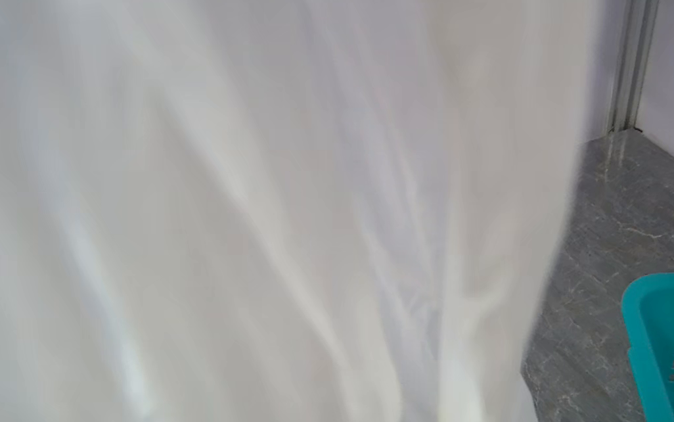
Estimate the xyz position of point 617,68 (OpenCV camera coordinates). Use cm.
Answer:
(42.3, -20.4, 60.8)

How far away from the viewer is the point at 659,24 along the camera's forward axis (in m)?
0.554

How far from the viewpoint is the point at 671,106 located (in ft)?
1.817

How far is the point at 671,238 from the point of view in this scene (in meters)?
0.433

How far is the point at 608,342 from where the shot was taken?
0.363 meters

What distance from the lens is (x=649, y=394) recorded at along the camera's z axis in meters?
0.223

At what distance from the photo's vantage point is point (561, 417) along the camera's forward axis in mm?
327

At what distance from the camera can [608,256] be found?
0.441 meters

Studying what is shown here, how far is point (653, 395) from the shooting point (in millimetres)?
221

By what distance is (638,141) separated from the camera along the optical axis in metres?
0.585
